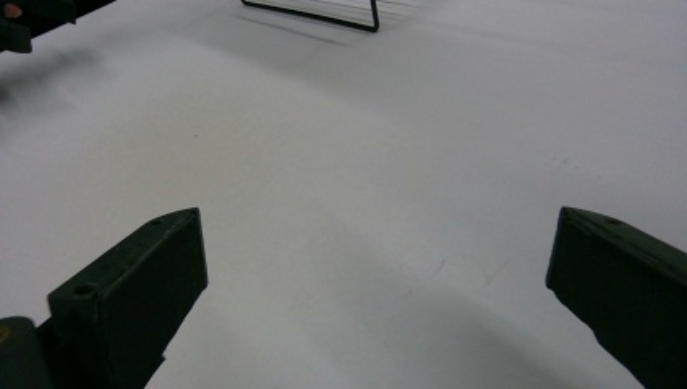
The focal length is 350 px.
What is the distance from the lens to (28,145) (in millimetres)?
291

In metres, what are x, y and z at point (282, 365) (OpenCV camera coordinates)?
(-0.023, 0.065, 0.134)

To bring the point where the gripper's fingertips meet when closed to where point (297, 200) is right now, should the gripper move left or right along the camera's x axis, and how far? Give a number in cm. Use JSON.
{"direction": "left", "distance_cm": 3.3}

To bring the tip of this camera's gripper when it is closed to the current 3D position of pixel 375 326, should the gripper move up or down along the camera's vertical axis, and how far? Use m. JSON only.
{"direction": "down", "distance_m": 0.045}

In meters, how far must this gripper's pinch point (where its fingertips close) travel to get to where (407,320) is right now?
0.051

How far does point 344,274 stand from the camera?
0.154m

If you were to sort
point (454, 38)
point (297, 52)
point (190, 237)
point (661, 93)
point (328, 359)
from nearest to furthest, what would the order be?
point (190, 237), point (328, 359), point (661, 93), point (454, 38), point (297, 52)

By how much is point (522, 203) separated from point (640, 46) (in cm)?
14.6

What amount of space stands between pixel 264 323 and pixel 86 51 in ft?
1.428

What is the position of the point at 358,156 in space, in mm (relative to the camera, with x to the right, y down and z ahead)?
(9, -21, 200)

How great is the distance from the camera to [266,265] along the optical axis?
0.542ft

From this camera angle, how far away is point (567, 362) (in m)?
0.116

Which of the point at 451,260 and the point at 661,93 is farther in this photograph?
the point at 661,93

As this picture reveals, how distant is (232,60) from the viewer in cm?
31.2

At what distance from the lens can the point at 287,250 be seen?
16.8cm

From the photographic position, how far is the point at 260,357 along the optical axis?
0.453ft

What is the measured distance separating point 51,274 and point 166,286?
17.1cm

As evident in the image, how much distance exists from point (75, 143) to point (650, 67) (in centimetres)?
39.4

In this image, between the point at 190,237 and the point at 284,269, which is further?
the point at 284,269

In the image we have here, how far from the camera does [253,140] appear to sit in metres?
0.230

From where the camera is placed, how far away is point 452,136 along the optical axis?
194 millimetres

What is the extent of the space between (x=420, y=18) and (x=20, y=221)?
32.4 centimetres

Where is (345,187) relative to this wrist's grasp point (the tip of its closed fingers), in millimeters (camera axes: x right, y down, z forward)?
(-7, -10, 74)

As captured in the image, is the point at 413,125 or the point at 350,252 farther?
the point at 413,125

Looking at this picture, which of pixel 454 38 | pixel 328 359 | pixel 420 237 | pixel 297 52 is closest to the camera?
pixel 328 359

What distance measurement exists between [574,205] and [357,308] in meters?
0.104

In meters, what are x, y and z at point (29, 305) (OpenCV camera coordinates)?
(-0.160, 0.057, 0.179)
